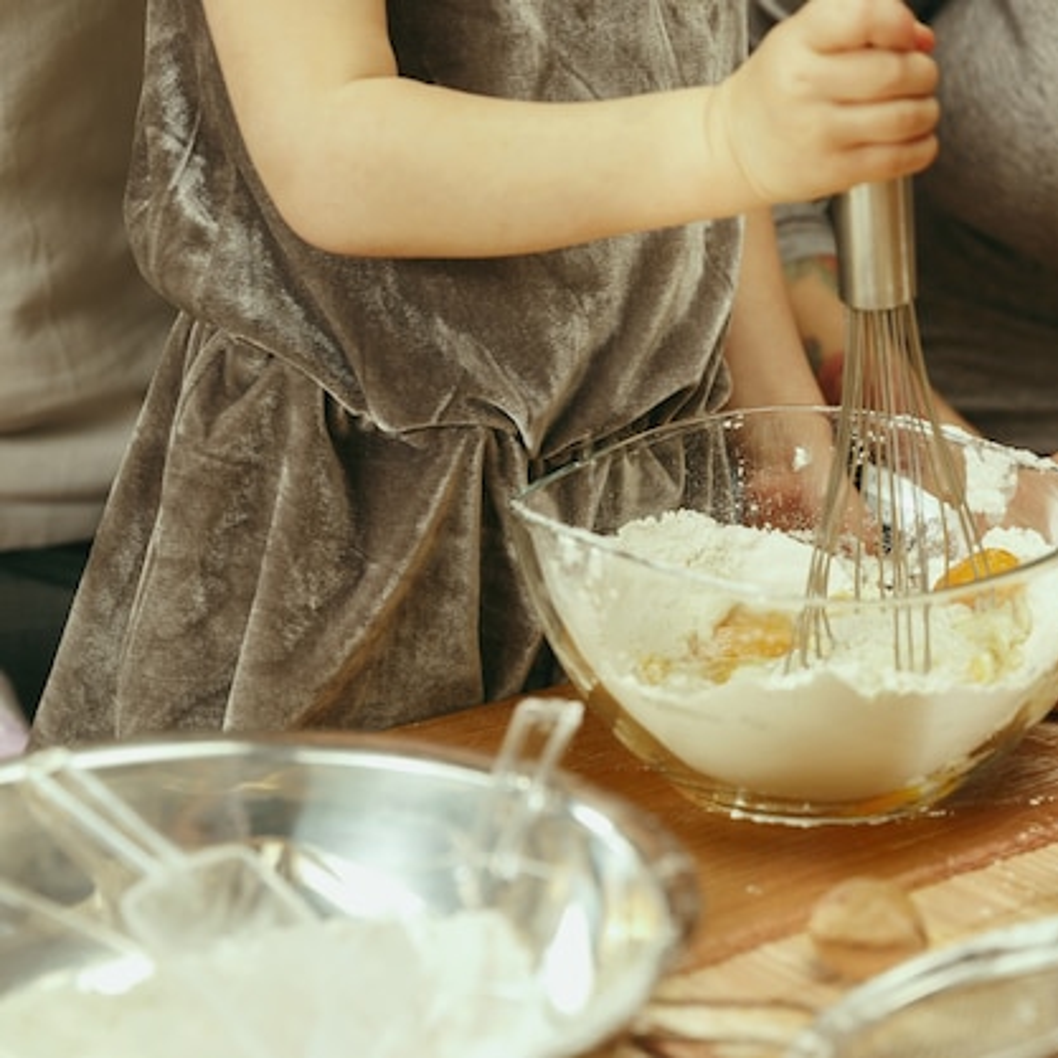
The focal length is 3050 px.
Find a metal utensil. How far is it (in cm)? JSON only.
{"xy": [886, 440], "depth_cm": 123.5}
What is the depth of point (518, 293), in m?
1.283
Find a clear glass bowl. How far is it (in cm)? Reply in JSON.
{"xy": [737, 612], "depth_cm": 114.4}
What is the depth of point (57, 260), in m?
1.403
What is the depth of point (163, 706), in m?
1.298
